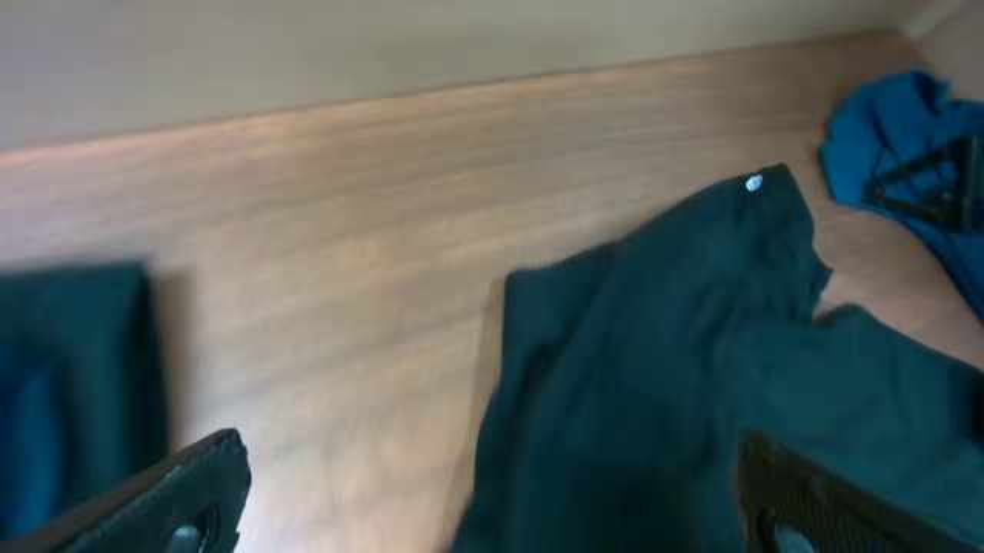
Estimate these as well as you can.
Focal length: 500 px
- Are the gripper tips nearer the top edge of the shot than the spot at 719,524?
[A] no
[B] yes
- B
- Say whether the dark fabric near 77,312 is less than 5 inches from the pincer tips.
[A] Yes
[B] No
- B
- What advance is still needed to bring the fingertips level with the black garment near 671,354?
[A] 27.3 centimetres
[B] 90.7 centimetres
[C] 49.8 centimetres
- A
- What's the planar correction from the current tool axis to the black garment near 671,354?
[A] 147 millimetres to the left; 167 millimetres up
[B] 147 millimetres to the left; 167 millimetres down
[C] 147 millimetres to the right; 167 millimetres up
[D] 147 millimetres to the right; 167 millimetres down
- D
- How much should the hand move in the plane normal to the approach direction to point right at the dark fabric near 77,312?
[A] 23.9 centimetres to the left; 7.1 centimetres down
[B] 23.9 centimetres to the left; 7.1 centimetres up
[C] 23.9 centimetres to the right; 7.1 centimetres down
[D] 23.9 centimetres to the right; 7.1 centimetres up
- A
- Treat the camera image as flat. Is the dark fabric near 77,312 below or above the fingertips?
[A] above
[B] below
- A
